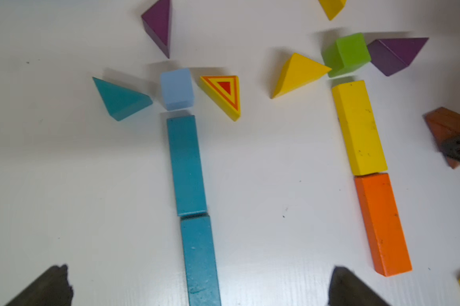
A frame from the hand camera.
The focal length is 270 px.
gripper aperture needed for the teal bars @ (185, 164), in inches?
1.2in
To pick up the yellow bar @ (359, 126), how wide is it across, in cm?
I'd say 3.4cm.
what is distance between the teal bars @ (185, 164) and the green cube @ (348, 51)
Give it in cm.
The distance is about 19.5cm.
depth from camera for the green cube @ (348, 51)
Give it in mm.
267mm or so.
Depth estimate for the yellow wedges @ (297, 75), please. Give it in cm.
It's about 26.4cm away.
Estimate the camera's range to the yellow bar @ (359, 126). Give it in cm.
The camera is 27.3cm from the yellow bar @ (359, 126).
